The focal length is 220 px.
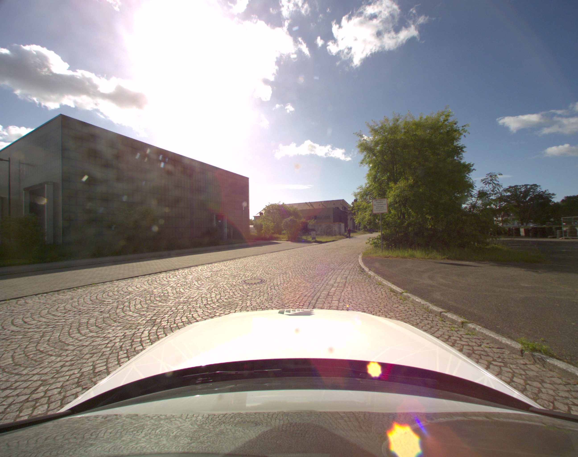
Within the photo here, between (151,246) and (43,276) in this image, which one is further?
(151,246)

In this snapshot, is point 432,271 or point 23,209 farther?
point 23,209

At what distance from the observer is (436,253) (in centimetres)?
989

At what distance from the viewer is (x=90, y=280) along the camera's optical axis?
661 cm

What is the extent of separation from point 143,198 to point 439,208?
2494 cm

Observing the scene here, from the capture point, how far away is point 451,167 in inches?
491

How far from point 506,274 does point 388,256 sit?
15.4 ft

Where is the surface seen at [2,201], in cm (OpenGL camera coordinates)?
(-3060, 263, -2277)

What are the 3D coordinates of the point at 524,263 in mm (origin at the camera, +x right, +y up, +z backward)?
(8612, -1322, -8060)

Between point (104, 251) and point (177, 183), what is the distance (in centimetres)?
1379

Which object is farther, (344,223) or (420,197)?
(344,223)

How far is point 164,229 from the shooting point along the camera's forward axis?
1980 cm

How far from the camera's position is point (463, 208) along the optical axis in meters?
12.0

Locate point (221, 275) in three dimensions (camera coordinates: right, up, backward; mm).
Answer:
(-2410, -1596, -7274)

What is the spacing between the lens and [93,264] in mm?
9971

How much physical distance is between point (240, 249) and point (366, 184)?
10.5 metres

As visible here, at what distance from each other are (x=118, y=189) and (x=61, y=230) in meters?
5.22

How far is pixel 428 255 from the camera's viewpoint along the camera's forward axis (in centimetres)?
982

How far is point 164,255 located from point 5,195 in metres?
24.4

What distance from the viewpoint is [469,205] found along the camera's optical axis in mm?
12180

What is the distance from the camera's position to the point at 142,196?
21538mm

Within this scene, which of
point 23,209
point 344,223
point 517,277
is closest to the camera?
point 517,277

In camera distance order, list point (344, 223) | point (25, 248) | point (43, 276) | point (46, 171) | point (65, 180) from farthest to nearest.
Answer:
point (344, 223) → point (46, 171) → point (65, 180) → point (25, 248) → point (43, 276)
